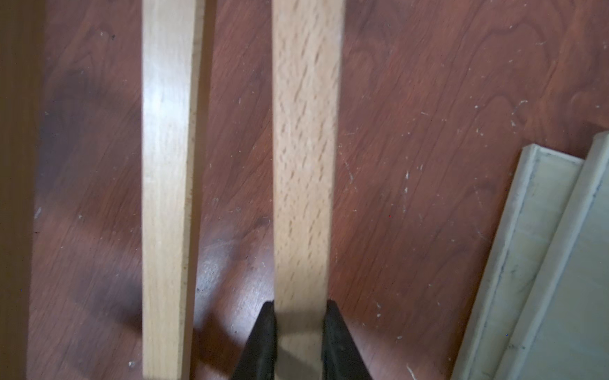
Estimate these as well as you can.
what is distance of the surface at [322, 29] to the camera
A) 3.1 cm B) 5.9 cm
B
distance camera the surface at [291, 171]
A) 12.3 cm B) 6.8 cm
B
What's the distance from my viewpoint to the surface at [422, 262]?
A) 5.1 cm B) 8.3 cm C) 22.5 cm D) 13.7 cm
D
